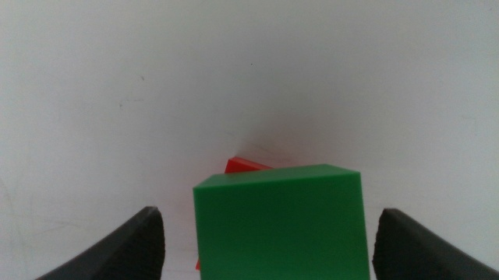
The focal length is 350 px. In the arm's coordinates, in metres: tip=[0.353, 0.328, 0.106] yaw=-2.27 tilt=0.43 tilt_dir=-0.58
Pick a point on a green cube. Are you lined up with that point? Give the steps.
Green cube: pixel (281, 225)
Going straight down, the gripper lands at: (269, 233)
Gap right in the image ≈ 0.004 m
Gap up in the image ≈ 0.005 m
Image right, in the arm's axes = (cos(yaw), sin(yaw)) = (cos(-2.27), sin(-2.27)) = (-0.644, -0.765)
Image up, in the arm's axes = (-sin(yaw), cos(yaw)) = (0.765, -0.644)
Move = gap right * image right + gap up * image up = 0.004 * (-0.644, -0.765) + 0.005 * (0.765, -0.644) = (0.001, -0.006) m
Goal = tip + move = (0.353, 0.328) + (0.001, -0.006) = (0.354, 0.322) m
Distance to move = sqrt(0.001^2 + (-0.006)^2) = 0.006 m
Lined up (within 0.02 m)? 0.006 < 0.02, so yes
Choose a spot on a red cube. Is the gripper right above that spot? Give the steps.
Red cube: pixel (249, 165)
Going straight down, the gripper lands at: (269, 233)
Gap right in the image ≈ -0.011 m
Gap up in the image ≈ 0.023 m
Image right, in the arm's axes = (cos(yaw), sin(yaw)) = (cos(-2.27), sin(-2.27)) = (-0.644, -0.765)
Image up, in the arm's axes = (-sin(yaw), cos(yaw)) = (0.765, -0.644)
Move = gap right * image right + gap up * image up = -0.011 * (-0.644, -0.765) + 0.023 * (0.765, -0.644) = (0.025, -0.006) m
Goal = tip + move = (0.353, 0.328) + (0.025, -0.006) = (0.378, 0.322) m
Distance to move = sqrt(0.025^2 + (-0.006)^2) = 0.026 m
Lined up (within 0.02 m)? 0.026 >= 0.02, so no
